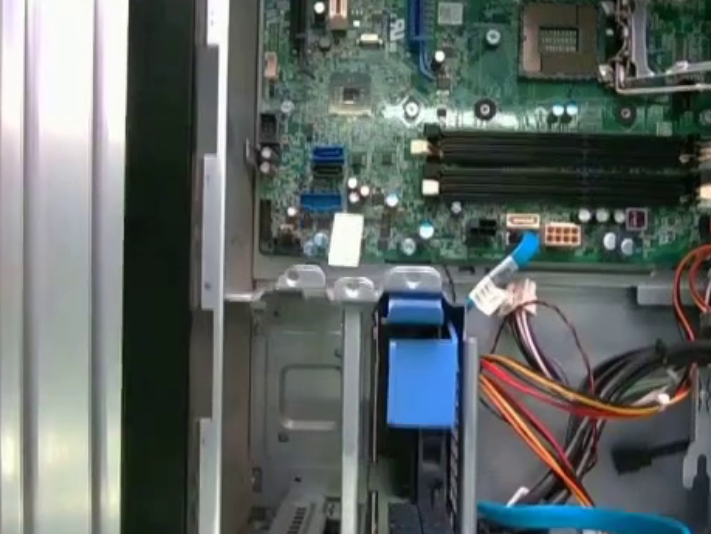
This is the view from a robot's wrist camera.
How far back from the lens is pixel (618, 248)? about 31.6 centimeters
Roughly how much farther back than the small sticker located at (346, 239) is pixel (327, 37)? about 5.8 centimeters
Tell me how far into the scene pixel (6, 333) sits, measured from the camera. about 35.4 centimeters
